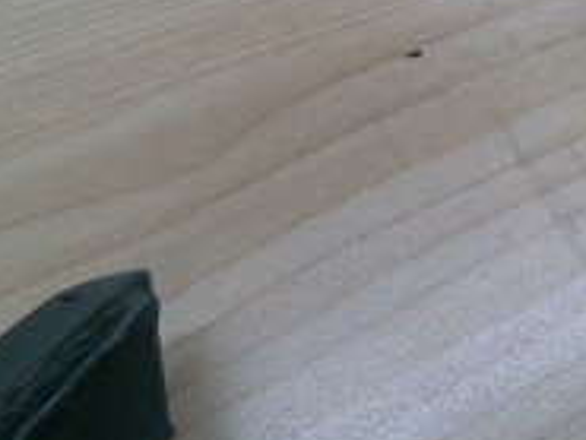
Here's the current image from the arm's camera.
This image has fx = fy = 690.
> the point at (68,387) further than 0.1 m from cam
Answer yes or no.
No
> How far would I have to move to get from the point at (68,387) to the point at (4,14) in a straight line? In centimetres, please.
I get 10.1 cm.
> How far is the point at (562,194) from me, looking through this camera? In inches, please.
4.3 in, roughly.
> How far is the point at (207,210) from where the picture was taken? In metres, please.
The depth is 0.118 m.
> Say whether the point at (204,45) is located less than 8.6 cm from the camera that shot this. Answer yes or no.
No
